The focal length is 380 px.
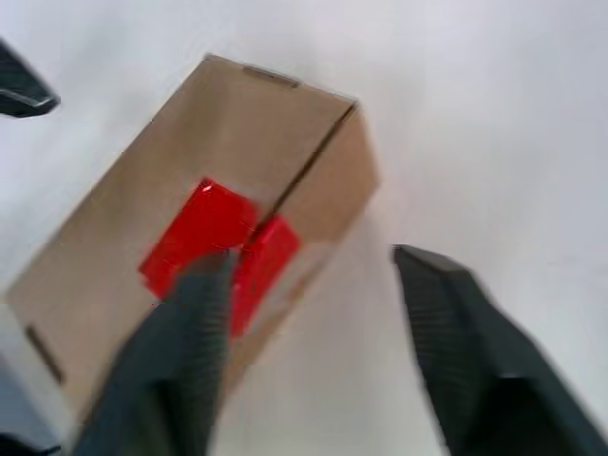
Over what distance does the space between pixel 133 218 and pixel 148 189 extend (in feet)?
0.050

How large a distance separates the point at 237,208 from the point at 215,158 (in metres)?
0.031

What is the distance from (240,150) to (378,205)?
76 mm

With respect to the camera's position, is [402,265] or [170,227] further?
[170,227]

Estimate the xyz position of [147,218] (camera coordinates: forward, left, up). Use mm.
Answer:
(164, 64, 3)

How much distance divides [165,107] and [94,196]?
0.057m

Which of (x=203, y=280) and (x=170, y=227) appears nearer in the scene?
(x=203, y=280)

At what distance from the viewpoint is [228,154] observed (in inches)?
6.41

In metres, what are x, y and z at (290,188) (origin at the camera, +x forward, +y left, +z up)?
(0.142, 0.002, 0.014)

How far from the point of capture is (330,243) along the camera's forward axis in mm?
181

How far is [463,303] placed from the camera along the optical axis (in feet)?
0.226

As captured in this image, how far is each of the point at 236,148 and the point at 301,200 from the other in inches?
1.53

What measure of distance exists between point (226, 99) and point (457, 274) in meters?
0.141

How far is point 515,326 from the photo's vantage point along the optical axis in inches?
2.59

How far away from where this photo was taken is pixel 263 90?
17.3 cm

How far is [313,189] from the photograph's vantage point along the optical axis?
152 millimetres

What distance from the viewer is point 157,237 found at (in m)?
0.158

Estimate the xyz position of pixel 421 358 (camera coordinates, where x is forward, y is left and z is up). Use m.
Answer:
(0.085, -0.029, -0.030)

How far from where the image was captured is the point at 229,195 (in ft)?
0.497

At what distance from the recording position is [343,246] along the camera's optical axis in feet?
0.624

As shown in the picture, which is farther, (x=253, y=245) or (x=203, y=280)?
(x=253, y=245)
